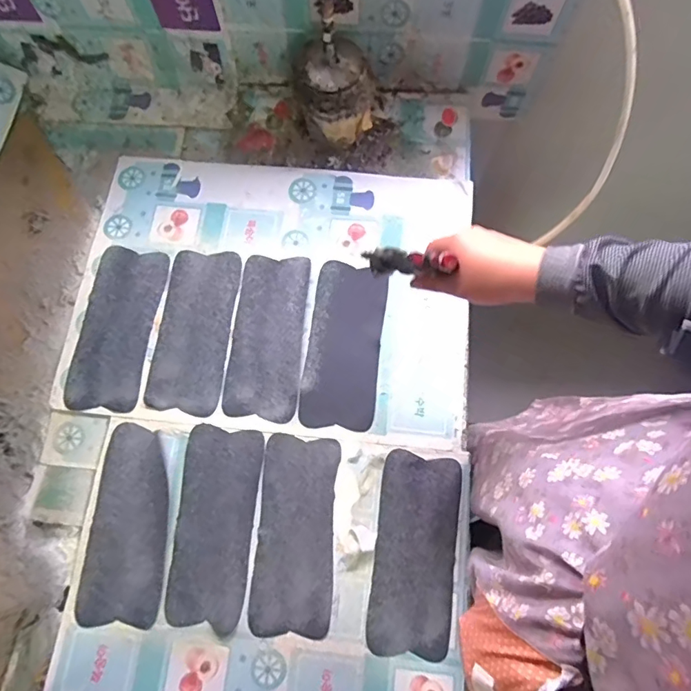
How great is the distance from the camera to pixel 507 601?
1.279 feet

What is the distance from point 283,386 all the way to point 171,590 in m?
0.28

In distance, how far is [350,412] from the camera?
63.2cm

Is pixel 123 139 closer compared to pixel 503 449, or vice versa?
pixel 503 449

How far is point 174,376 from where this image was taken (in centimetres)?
63.7

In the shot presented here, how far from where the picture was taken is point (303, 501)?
0.60m

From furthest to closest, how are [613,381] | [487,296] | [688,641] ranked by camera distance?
[613,381] > [487,296] > [688,641]

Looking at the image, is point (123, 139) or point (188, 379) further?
point (123, 139)

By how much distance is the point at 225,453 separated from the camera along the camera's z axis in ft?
2.02

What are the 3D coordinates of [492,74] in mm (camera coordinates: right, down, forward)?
(212, -393, 707)

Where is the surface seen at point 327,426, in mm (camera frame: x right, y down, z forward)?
(-24, 104, 628)

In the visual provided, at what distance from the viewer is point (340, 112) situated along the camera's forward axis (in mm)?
637

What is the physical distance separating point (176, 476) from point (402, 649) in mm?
339

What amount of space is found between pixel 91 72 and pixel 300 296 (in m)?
0.49

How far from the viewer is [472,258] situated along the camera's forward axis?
1.456 ft

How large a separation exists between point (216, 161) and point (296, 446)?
431mm

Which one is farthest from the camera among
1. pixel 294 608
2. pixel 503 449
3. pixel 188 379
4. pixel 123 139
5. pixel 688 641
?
pixel 123 139

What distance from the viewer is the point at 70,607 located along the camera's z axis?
1.870ft

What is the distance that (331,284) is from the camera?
674 millimetres

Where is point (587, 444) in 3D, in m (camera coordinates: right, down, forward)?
(0.213, 0.087, 0.429)

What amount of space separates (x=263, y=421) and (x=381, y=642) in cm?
29.5

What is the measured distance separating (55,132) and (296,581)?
72.6 cm
